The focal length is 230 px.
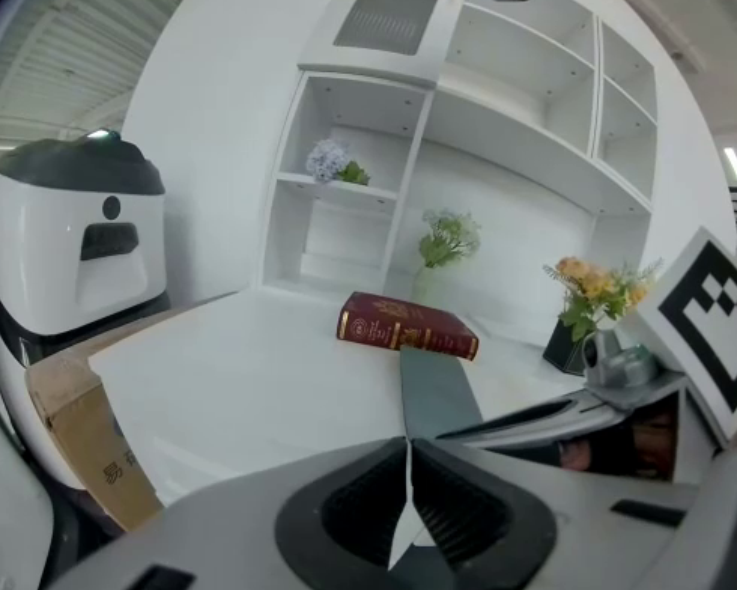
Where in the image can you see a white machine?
(72, 250)

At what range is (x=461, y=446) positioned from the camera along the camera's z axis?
8.2 cm

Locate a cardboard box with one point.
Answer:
(78,425)

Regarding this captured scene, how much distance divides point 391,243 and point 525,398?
1.213 ft

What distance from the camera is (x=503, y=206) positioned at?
25.14 inches

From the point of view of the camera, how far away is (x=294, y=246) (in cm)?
63.9

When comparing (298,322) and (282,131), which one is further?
(282,131)

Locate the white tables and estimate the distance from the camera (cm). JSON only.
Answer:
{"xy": [244, 380], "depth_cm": 21.5}

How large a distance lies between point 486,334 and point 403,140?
2.035ft

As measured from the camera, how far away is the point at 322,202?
2.298 ft

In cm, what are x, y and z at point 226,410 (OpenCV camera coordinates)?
(-12.8, 9.5, 17.2)

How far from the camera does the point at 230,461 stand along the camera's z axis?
12.9cm

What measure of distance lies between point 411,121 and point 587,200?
2.033ft

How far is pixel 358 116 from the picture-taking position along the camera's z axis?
22.29 inches

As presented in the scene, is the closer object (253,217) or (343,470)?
(343,470)

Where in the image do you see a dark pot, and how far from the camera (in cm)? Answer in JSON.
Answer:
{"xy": [563, 346], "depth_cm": 38.8}

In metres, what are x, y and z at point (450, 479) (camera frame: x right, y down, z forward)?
(0.027, 0.064, 0.060)

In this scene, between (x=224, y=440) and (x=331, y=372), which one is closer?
(x=224, y=440)

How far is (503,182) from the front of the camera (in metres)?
0.624

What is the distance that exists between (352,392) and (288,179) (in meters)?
0.439

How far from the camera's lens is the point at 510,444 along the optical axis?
73 mm
